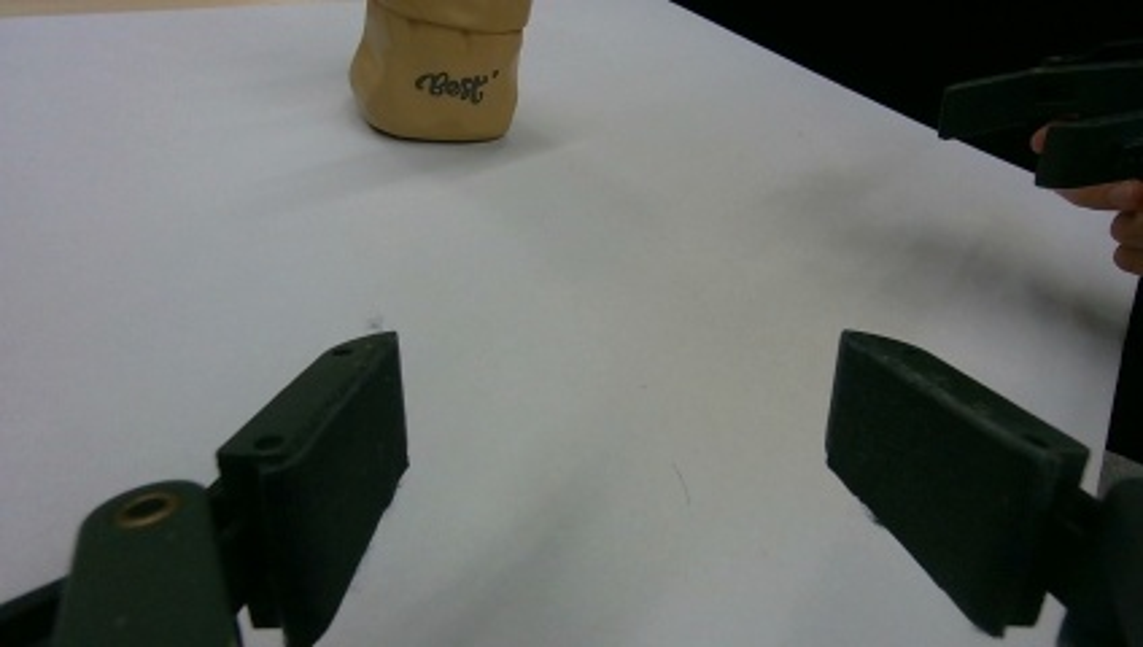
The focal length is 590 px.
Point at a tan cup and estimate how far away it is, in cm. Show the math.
Position in the image: (435, 66)
Opposite edges: (351, 71), (516, 71)
Apparent size = 516 - 351 = 165 px
Real size ≈ 7.9 cm
Depth = focal length × real size / apparent size = 590 × 7.9 / 165 = 28.2 cm
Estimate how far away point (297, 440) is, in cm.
6.7
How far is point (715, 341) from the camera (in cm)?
23.6
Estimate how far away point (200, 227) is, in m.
0.216
